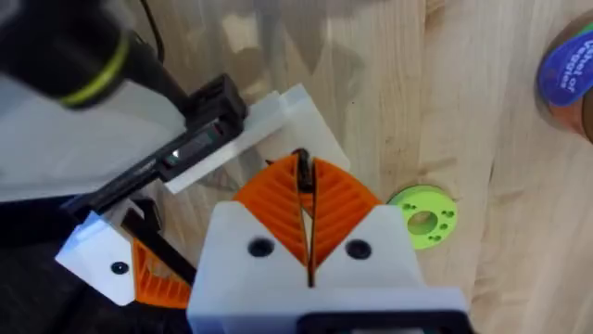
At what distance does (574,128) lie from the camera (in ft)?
1.06

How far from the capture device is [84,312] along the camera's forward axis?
0.933 ft

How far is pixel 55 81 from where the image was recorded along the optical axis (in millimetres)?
62

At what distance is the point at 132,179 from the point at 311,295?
10.9cm

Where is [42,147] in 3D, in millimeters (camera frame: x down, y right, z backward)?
(-4, -81, -106)

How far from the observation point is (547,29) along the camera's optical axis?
1.103ft

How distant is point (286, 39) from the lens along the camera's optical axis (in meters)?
0.33

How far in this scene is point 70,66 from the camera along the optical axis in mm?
61

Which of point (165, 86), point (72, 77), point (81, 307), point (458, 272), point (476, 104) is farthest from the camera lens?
point (458, 272)

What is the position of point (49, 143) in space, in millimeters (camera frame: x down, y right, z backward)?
(-6, -80, -107)

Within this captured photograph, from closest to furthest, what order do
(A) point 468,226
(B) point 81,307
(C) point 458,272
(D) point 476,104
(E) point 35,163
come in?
(E) point 35,163 < (B) point 81,307 < (D) point 476,104 < (A) point 468,226 < (C) point 458,272

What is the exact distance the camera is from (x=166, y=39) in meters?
0.32

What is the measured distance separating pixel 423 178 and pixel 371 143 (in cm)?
8.4

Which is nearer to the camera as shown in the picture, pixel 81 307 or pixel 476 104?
pixel 81 307

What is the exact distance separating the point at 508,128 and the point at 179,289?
0.38 meters

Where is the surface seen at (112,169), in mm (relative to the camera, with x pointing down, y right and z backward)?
(3, -85, -153)

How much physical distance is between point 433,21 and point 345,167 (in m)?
0.21

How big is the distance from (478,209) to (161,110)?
1.359 feet

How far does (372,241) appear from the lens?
14.4 centimetres

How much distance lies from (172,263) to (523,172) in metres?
0.41

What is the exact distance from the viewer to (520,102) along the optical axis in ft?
1.22

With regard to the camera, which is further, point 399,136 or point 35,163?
point 399,136
